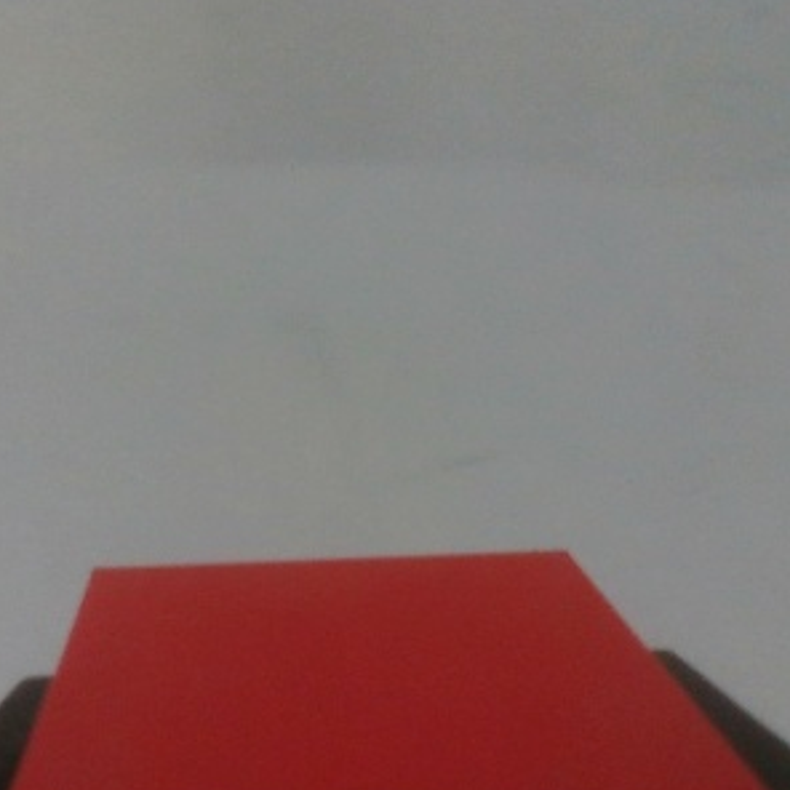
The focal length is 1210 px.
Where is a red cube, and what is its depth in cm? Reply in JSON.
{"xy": [374, 743], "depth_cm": 8.4}
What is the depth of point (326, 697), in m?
0.09
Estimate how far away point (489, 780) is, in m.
0.08
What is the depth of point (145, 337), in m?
0.22
